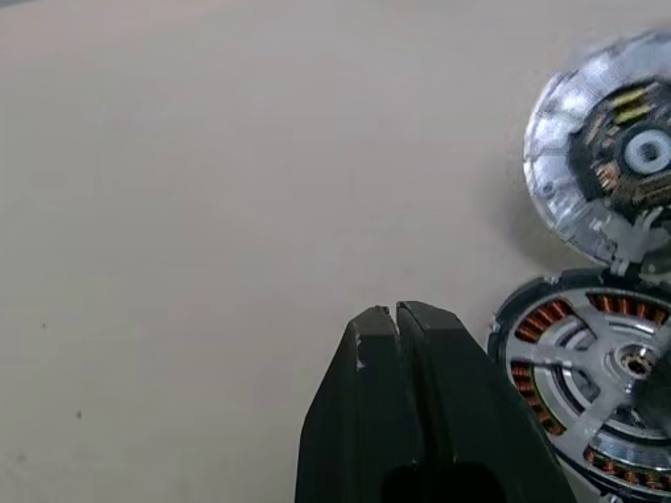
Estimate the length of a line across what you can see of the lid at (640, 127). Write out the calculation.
True span: about 8.4 cm
Opposite edges: (640, 36), (640, 271)
Apparent span = 271 - 36 = 235 px
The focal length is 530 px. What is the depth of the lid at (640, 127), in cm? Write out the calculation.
Distance = focal length * true span / apparent span = 530 * 8.4 / 235 = 18.9 cm
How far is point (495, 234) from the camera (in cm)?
23.3
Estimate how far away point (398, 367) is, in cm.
7.5
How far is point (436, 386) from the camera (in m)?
0.07
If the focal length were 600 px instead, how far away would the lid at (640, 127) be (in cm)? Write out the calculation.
Distance = focal length * true span / apparent span = 600 * 8.4 / 235 = 21.4 cm
